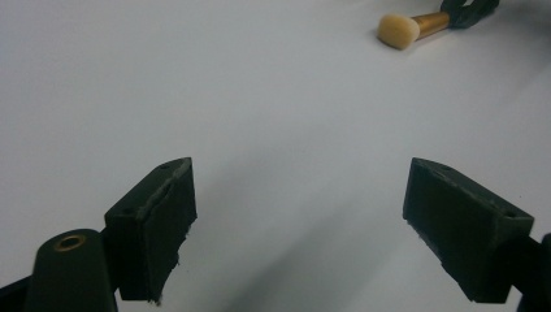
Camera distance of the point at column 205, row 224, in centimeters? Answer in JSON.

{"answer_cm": 16.7}

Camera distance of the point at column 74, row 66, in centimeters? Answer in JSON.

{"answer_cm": 22.9}

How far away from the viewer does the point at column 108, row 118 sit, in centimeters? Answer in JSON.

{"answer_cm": 20.3}

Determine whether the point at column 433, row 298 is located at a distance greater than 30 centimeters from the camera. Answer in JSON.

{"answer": false}

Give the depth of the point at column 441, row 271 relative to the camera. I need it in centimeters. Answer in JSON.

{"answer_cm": 16.1}

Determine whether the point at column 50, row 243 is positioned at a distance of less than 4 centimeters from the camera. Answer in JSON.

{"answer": false}

